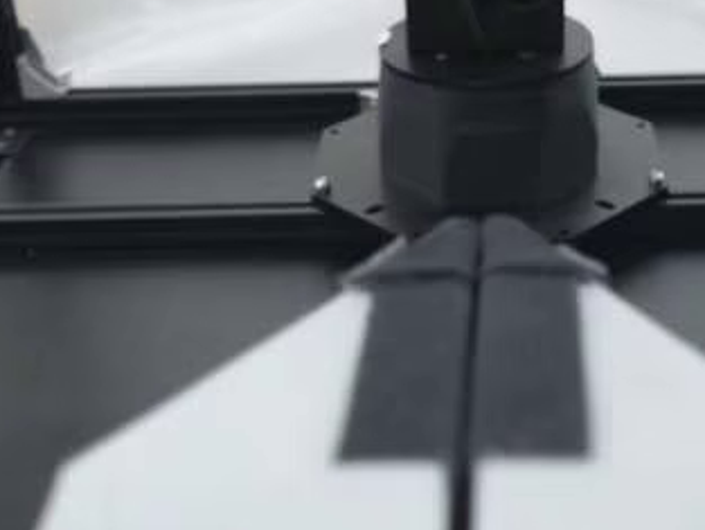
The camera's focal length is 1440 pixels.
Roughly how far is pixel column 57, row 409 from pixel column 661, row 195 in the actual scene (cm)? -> 33.7 cm or so.
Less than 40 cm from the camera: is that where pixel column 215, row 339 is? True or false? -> false
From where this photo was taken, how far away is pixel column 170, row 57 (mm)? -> Looks like 1060 mm.
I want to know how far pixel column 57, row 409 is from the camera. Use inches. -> 27.0 in from the camera.
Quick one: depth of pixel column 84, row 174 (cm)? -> It's about 90.3 cm away.
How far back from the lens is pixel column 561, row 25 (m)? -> 0.746 m.
